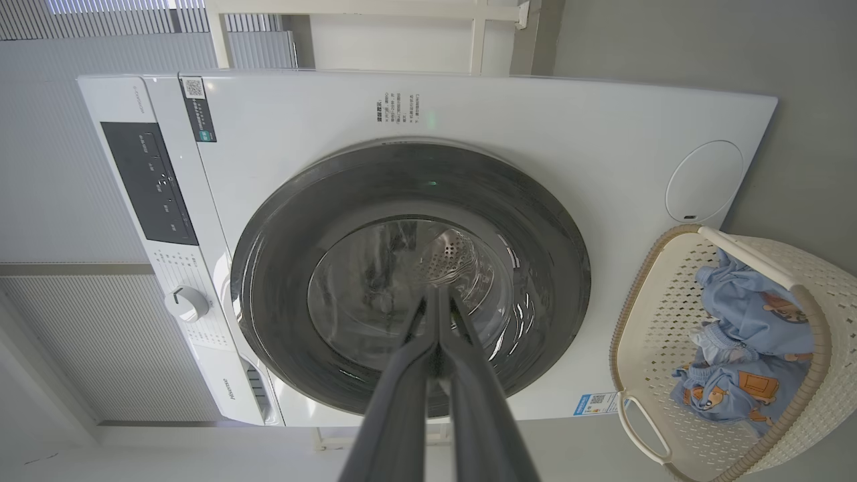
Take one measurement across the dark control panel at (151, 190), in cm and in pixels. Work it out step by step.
True span ≈ 14.5 cm
Edge pixels: (129, 122), (169, 242)
Apparent span = √((169 - 129)² + (242 - 122)²) = 126 px
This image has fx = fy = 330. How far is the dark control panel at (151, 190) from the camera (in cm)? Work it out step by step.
Depth = focal length · true span / apparent span = 330 · 14.5 / 126 = 38.0 cm
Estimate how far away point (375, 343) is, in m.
0.526
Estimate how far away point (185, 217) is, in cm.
38.5
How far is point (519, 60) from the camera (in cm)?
104.9
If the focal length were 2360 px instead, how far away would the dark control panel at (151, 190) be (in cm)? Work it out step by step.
Depth = focal length · true span / apparent span = 2360 · 14.5 / 126 = 271.6 cm
